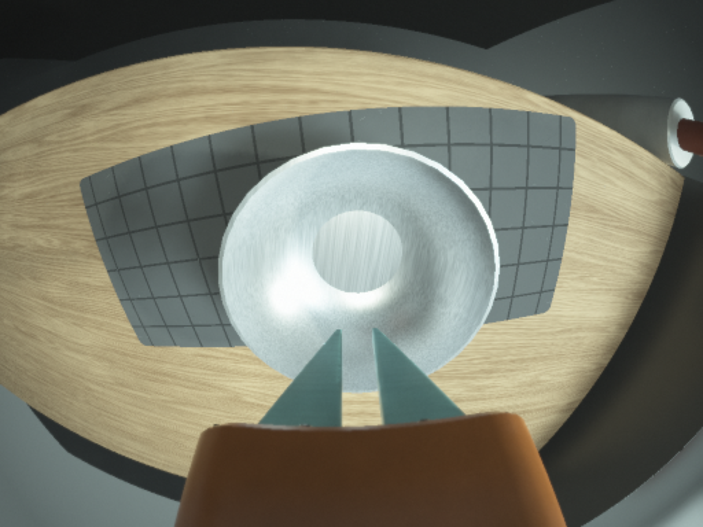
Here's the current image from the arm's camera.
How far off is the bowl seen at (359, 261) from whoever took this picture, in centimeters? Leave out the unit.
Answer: 25.4
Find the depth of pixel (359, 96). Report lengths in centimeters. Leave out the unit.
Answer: 20.1
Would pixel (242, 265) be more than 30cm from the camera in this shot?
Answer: No
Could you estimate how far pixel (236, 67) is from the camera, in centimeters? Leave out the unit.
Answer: 18.6
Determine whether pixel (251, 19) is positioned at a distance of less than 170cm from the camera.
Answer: Yes
